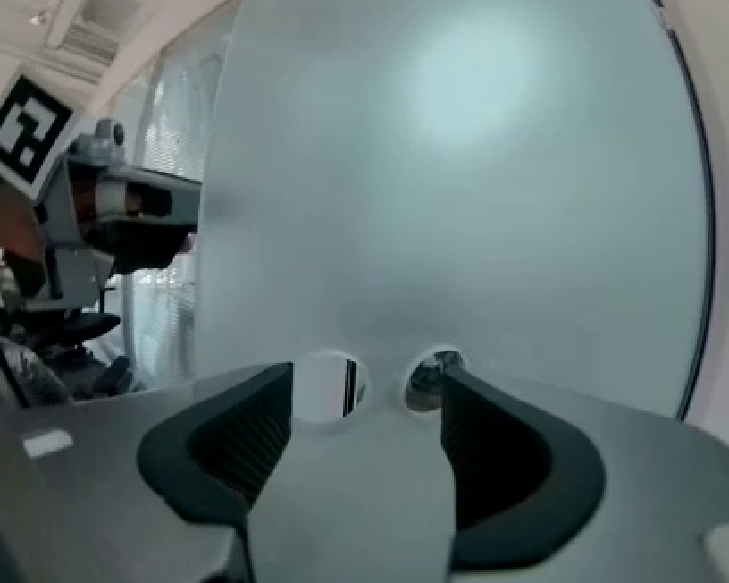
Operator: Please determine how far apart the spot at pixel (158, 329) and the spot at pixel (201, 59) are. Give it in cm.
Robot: 129.2
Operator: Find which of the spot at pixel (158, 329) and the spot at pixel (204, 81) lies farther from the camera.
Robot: spot at pixel (158, 329)
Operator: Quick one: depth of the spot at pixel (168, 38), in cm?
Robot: 99.7
